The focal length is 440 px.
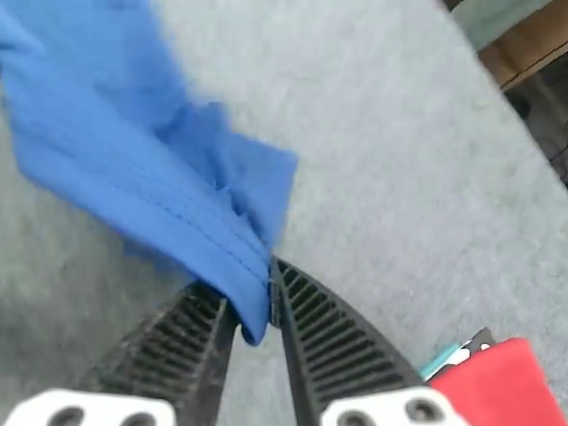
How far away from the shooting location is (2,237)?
1.004 feet

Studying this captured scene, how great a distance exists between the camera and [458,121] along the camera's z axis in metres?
0.421

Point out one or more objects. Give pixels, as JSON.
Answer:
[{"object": "blue shirt", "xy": [111, 163]}]

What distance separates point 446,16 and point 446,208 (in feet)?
0.652

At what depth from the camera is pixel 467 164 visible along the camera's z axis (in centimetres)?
41.5

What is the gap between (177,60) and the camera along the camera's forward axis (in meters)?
0.361

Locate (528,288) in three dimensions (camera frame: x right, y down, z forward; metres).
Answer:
(0.227, 0.070, 0.406)

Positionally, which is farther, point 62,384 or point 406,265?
point 406,265

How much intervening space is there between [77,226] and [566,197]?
1.470 feet

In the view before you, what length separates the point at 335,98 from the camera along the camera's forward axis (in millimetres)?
392

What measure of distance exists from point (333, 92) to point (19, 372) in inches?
12.71

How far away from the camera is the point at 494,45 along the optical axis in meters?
1.182

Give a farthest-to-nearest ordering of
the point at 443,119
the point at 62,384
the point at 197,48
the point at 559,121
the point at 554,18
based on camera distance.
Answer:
the point at 559,121 > the point at 554,18 > the point at 443,119 > the point at 197,48 > the point at 62,384

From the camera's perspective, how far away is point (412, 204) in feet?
1.288

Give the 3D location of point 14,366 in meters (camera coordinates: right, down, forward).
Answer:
(-0.178, 0.102, 0.294)

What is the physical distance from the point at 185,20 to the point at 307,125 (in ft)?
0.442

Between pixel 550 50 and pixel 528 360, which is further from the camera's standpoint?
pixel 550 50

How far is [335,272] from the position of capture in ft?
1.187
